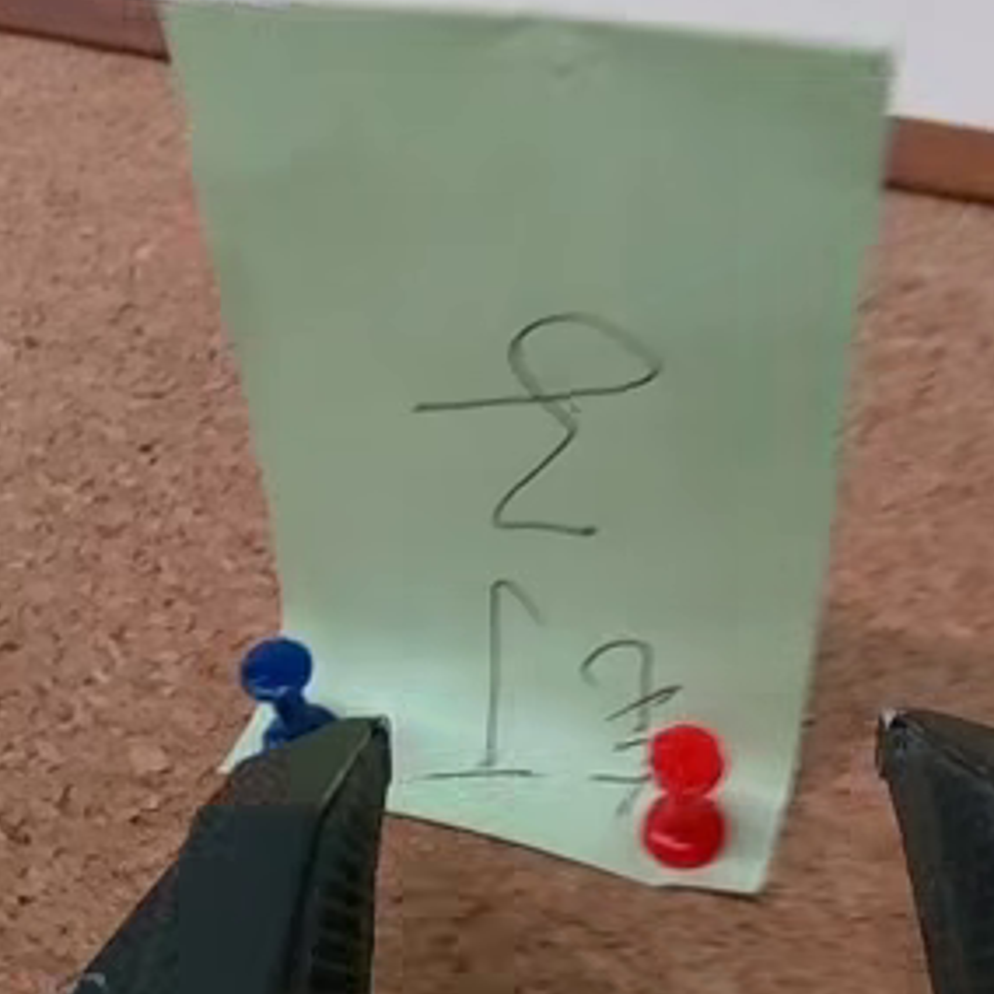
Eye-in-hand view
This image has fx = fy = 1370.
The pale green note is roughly 0.049 metres across.
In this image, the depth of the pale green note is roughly 0.102 metres.
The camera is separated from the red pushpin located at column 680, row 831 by 0.117 metres.
